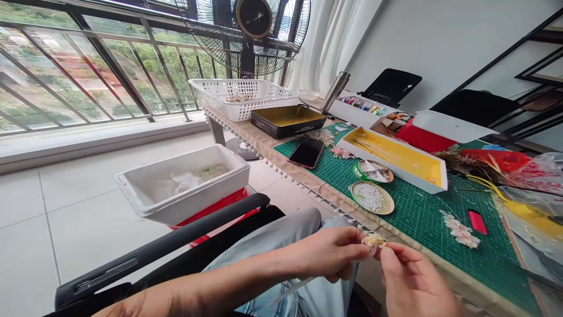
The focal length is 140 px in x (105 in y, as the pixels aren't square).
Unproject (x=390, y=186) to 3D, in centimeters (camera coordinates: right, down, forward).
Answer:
(28.6, 10.0, 38.0)

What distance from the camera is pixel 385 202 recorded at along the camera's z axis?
333mm

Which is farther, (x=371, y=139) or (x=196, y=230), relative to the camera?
(x=371, y=139)

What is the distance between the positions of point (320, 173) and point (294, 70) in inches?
80.57

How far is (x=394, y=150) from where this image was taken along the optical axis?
534mm

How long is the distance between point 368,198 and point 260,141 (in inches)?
13.87

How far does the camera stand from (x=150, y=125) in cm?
131.1

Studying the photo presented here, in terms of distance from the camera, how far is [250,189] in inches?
34.70

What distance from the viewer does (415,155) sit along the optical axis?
1.687 ft

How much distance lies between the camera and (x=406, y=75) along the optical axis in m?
1.515

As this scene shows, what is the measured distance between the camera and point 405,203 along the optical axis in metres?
0.346

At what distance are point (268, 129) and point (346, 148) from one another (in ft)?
0.889

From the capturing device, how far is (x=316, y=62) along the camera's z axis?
5.243 feet

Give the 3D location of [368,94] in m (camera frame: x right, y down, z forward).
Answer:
(1.085, -1.134, 1.836)

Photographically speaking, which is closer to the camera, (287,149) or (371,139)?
(287,149)

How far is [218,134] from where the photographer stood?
0.696 meters

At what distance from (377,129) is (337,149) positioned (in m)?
0.417

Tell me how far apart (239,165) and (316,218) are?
1.226ft

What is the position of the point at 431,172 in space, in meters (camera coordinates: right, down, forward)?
(0.489, 0.060, 0.467)

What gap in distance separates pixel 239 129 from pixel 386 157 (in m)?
0.528
